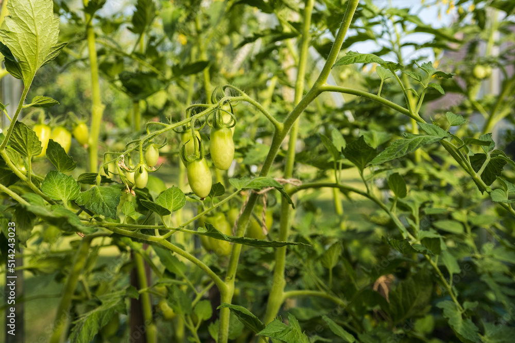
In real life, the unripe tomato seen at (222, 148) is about 5.2 cm long.
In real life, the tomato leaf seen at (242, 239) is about 14.0 cm long.
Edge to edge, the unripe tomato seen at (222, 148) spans 3.1 cm.
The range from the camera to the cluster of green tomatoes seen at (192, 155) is 63.7 cm.
